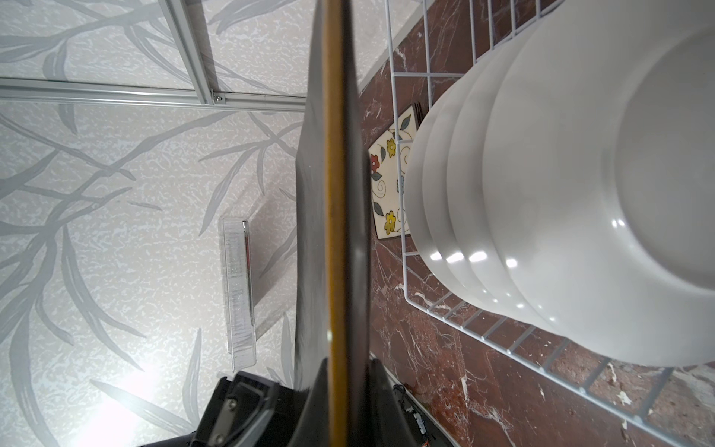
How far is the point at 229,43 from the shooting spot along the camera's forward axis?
20.00 inches

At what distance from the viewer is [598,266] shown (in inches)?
4.70

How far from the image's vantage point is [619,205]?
4.39 inches

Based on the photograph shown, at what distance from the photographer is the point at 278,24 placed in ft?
1.55

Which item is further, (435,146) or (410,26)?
(410,26)

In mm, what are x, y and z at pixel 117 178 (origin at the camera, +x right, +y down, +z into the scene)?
(-572, -110, 622)

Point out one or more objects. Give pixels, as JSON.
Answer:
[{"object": "square plate", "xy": [336, 194]}]

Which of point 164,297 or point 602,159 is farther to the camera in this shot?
point 164,297

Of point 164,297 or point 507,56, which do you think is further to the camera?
point 164,297

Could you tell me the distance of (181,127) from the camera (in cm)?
66.9

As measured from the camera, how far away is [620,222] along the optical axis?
112 mm

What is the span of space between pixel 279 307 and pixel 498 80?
755 mm

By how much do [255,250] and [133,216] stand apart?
30.3cm

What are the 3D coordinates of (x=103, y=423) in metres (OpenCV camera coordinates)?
(-0.600, 0.455, 0.614)

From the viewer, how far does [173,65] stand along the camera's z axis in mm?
553

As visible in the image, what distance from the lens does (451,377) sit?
0.45m

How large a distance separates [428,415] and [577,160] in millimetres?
577

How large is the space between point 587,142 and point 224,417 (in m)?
0.27
